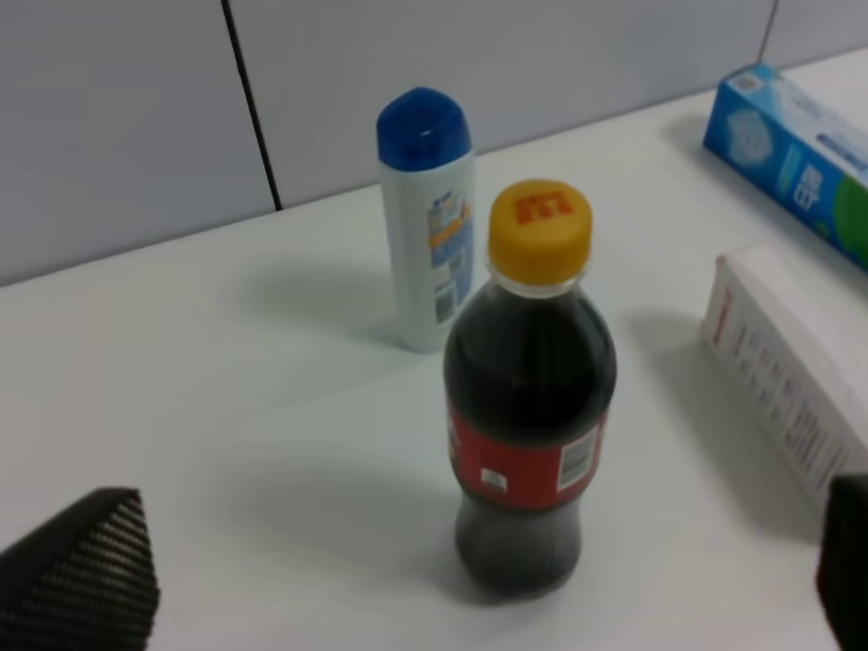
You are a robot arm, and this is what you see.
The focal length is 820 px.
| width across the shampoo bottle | 0.044 m |
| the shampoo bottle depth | 0.393 m |
